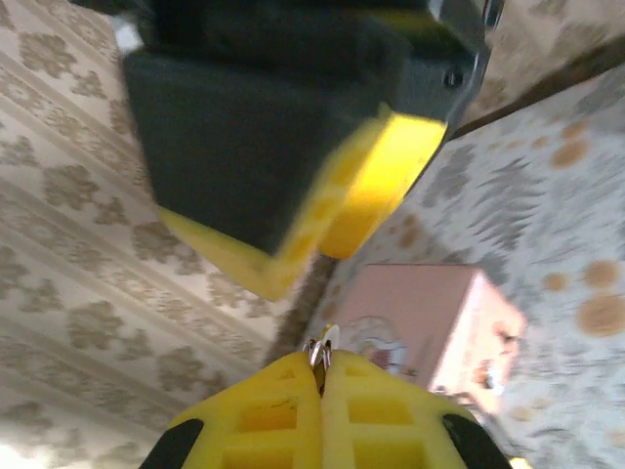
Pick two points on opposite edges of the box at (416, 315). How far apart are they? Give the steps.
True span ≈ 19.0 cm
Edges: (349, 290), (517, 353)
Span in the image = √((517 − 349)² + (353 − 290)²) = 179 px
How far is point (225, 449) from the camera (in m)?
0.058
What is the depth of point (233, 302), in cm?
62.7
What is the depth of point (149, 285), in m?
0.563
